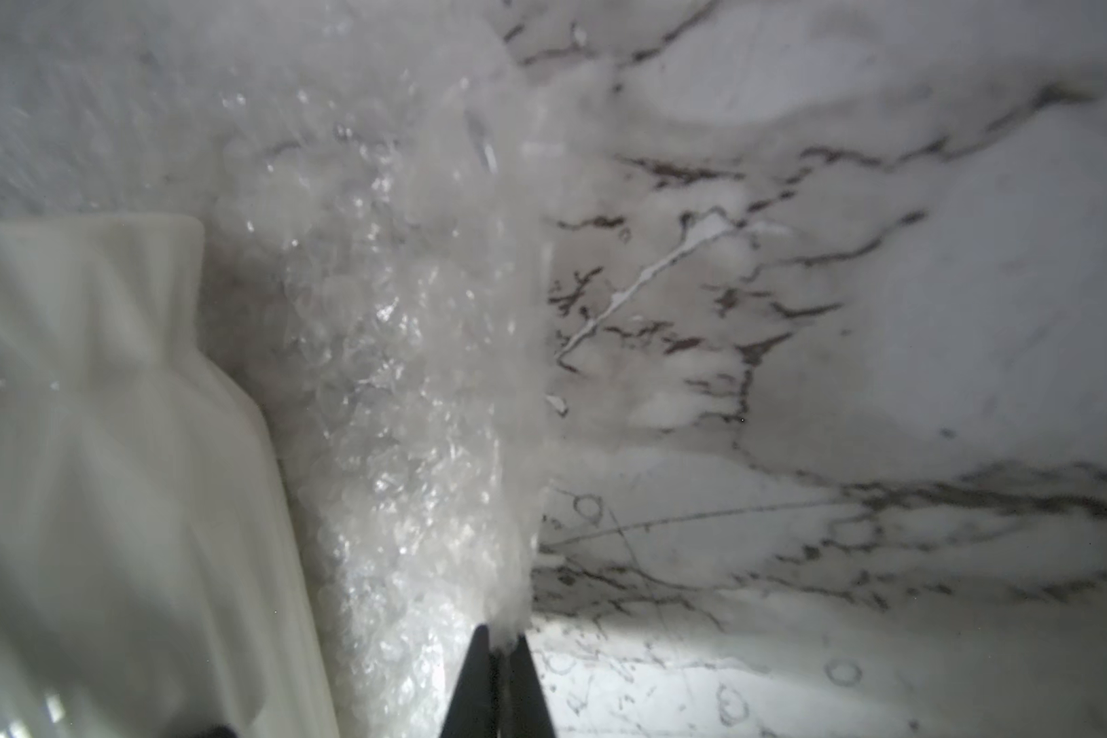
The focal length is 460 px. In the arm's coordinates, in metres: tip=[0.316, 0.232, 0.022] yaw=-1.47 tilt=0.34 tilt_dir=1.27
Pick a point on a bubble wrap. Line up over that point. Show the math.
Bubble wrap: pixel (350, 134)
Going straight down, the gripper lands at: (516, 622)
Offset right in the image ≈ -0.031 m
Offset up in the image ≈ 0.094 m
Image right, in the arm's axes = (cos(yaw), sin(yaw)) = (cos(-1.47), sin(-1.47)) = (0.101, -0.995)
Image up, in the arm's axes = (-sin(yaw), cos(yaw)) = (0.995, 0.101)
Move = offset right × image right + offset up × image up = -0.031 × (0.101, -0.995) + 0.094 × (0.995, 0.101) = (0.090, 0.040) m
Target = tip + move = (0.316, 0.232) + (0.090, 0.040) = (0.406, 0.272) m
Distance to move = √(0.090² + 0.040²) = 0.098 m
Lined up before the move (within 0.02 m)? 0.098 ≥ 0.02, so no
